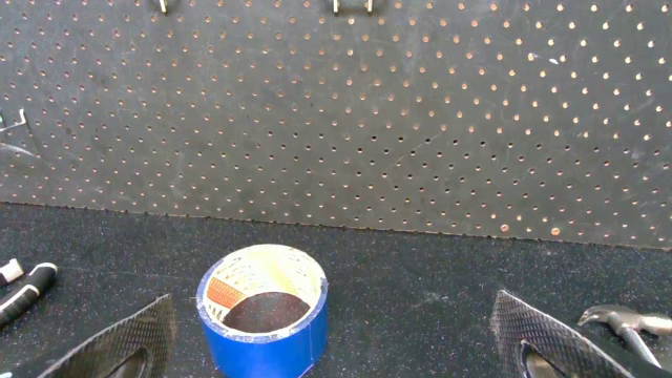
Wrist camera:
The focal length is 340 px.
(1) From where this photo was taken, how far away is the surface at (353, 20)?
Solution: 29.5 centimeters
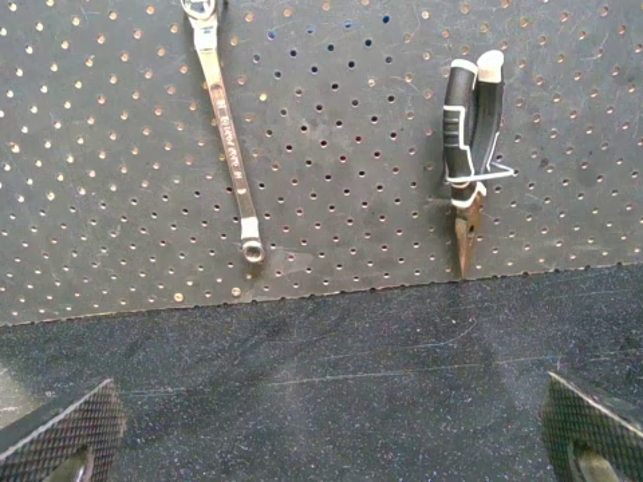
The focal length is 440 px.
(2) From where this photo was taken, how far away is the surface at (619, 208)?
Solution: 34.3 centimeters
